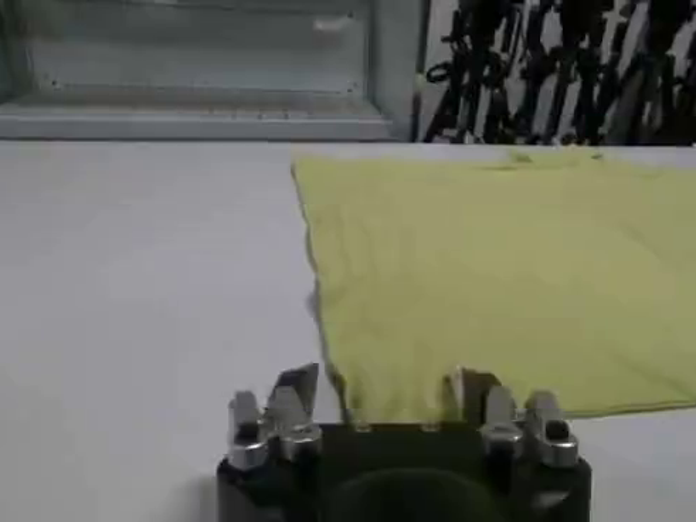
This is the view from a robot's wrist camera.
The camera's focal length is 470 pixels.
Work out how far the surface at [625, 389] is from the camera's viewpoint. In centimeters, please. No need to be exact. 23 centimeters
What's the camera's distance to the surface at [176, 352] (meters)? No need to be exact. 0.24 meters
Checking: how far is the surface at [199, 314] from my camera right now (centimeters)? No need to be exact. 28 centimeters
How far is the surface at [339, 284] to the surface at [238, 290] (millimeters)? 65 millimeters
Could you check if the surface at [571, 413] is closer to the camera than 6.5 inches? no
